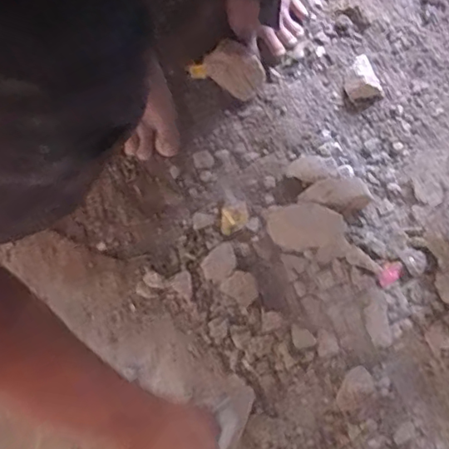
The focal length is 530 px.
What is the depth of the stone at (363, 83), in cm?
68.6
